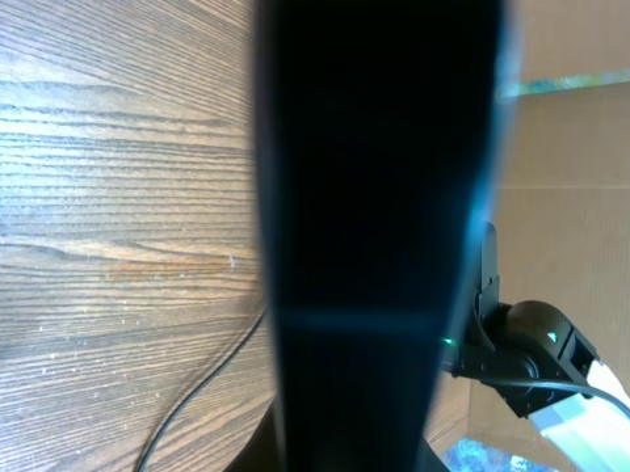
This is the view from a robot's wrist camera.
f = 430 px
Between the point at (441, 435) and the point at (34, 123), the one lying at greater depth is the point at (441, 435).
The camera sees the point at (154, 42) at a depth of 35.2 cm.
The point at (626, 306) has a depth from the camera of 82.0 cm.
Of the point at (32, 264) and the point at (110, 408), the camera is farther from the point at (110, 408).
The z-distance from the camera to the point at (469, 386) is 98.7 cm.
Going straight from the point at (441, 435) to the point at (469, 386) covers 16.3 cm.
